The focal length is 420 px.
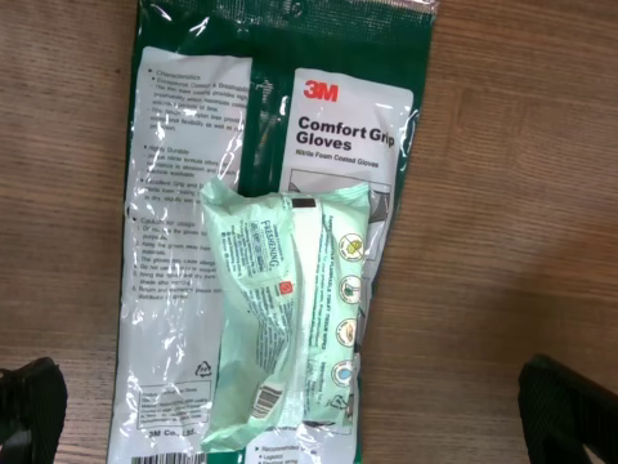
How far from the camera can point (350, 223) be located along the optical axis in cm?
19.1

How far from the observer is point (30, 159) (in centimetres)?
19.8

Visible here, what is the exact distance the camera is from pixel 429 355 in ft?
0.79

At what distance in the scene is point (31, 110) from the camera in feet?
0.64

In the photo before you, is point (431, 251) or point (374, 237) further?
point (431, 251)

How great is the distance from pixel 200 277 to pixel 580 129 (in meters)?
0.22

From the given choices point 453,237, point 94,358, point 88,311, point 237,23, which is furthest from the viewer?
point 453,237

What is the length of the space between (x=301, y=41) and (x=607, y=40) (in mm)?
172

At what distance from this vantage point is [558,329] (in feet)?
0.82

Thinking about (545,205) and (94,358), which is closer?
(94,358)

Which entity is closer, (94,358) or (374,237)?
(94,358)

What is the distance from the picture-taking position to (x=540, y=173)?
9.25 inches

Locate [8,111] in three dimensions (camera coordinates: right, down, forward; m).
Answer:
(-0.143, -0.057, 0.194)

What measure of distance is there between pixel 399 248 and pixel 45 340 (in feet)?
0.63

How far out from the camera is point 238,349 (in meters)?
0.19

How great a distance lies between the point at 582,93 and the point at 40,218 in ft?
0.97

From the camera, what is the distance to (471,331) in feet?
0.79

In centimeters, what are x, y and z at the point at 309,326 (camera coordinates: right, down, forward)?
(0.0, 4.1, 18.3)

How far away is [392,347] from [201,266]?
0.380ft

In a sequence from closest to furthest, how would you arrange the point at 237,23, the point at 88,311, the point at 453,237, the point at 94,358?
the point at 94,358
the point at 237,23
the point at 88,311
the point at 453,237

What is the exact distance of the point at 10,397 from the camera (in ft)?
0.21

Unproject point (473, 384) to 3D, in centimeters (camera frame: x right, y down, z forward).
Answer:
(9.7, 9.0, 24.6)

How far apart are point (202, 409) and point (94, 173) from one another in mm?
128
